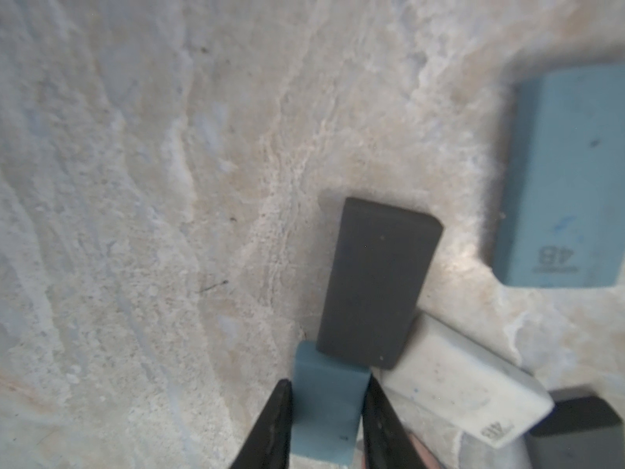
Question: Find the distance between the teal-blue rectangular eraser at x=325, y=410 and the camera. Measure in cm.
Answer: 9.0 centimeters or so.

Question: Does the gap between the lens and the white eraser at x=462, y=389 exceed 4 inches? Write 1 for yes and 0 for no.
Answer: 0

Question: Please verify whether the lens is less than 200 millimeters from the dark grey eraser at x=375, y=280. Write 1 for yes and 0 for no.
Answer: 1

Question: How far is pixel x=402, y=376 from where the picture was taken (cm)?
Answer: Looks like 7.8 centimeters.

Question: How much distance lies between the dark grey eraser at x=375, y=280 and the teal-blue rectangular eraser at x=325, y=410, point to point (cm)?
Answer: The distance is about 5.2 centimeters.

